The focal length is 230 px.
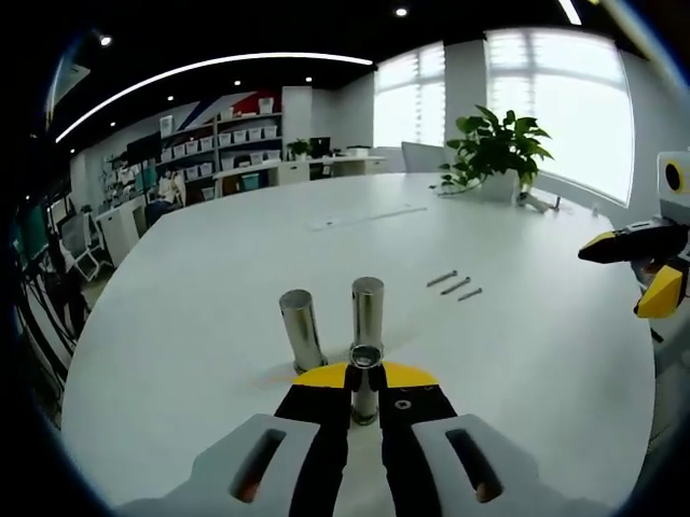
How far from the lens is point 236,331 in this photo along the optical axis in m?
0.184

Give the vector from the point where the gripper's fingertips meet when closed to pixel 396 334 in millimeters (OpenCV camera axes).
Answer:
(28, 1, 71)

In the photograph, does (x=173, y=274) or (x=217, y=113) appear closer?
(x=173, y=274)

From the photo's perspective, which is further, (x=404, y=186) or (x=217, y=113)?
(x=217, y=113)

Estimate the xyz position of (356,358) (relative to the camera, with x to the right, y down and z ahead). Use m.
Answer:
(-0.001, 0.043, 0.099)

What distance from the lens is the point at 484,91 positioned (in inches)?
70.24

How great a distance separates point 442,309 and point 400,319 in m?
0.046

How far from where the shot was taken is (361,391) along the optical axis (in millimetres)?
107

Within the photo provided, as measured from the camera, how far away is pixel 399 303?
0.225 metres

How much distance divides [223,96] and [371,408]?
5.937 m

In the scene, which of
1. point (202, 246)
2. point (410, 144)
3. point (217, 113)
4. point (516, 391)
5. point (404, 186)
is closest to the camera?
point (516, 391)

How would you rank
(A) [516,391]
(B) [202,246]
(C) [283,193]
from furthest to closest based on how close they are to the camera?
(C) [283,193]
(B) [202,246]
(A) [516,391]

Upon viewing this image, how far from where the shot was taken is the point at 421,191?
0.747 m

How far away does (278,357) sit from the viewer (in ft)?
0.535

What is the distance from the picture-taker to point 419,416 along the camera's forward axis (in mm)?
62

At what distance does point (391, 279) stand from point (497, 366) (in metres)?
0.153

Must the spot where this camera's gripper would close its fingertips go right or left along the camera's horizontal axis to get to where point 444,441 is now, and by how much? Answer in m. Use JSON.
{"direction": "right", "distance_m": 0.020}

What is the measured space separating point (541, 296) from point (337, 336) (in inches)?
9.86

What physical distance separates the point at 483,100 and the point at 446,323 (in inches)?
114.24

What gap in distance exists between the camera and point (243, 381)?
0.453 ft

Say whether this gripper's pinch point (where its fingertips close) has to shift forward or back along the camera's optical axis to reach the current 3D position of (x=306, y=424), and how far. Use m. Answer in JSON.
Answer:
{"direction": "back", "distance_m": 0.059}

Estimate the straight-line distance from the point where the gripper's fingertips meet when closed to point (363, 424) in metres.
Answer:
0.041

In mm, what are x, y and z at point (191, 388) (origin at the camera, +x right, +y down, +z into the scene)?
(-131, 97, 122)

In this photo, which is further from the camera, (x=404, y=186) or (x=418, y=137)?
(x=418, y=137)

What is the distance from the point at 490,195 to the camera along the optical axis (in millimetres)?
747

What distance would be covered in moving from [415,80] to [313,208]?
12.044 feet

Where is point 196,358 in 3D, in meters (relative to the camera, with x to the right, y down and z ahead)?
(-0.141, 0.082, 0.149)
